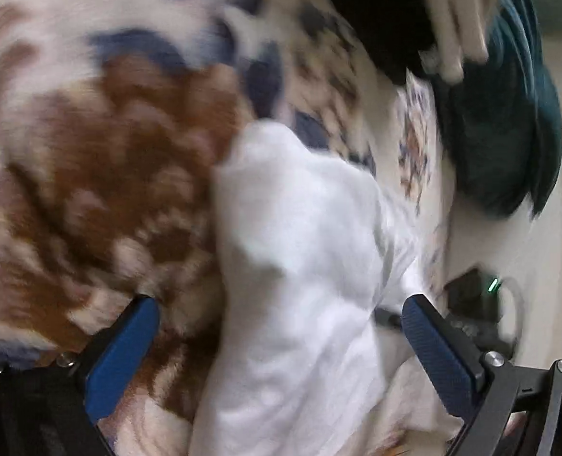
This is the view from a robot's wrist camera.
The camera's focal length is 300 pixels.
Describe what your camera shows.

My gripper's blue-padded fingers are open around a crumpled white cloth lying on a brown, cream and blue floral fabric, with dark teal fabric and a black device toward the right.

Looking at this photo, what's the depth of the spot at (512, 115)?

about 46.7 centimeters

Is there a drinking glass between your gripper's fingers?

No, there isn't.

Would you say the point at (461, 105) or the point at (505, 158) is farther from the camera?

the point at (505, 158)

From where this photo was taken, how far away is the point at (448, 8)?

about 17.1 centimeters

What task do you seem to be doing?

I seem to be handling a white cloth, perhaps to pick it up or fold it.

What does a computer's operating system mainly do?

Manages hardware and runs programs.

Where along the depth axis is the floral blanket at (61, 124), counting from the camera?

about 6.2 centimeters

